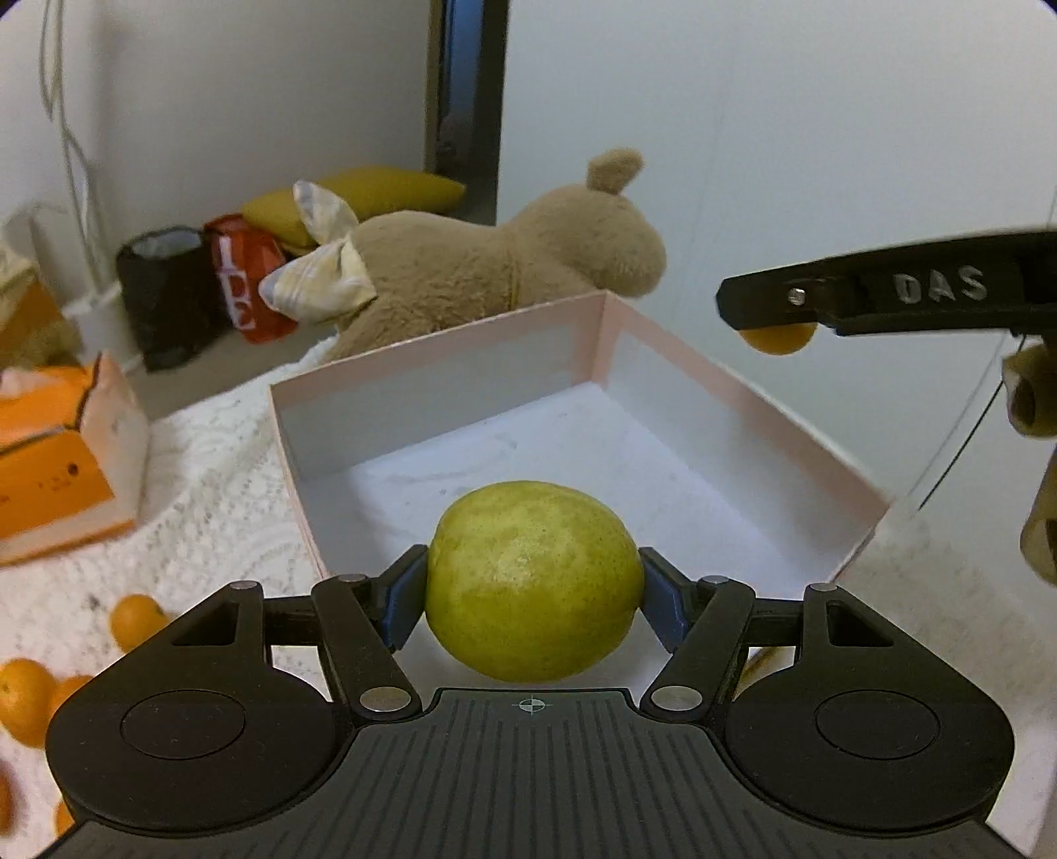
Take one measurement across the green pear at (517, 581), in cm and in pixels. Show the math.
Real size ~ 5.6 cm
Opposite edges: (427, 575), (645, 590)
Apparent size = sqrt((645 - 427)**2 + (590 - 575)**2) = 219 px
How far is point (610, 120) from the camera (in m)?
0.579
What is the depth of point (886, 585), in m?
0.211
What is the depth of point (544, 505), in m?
0.123
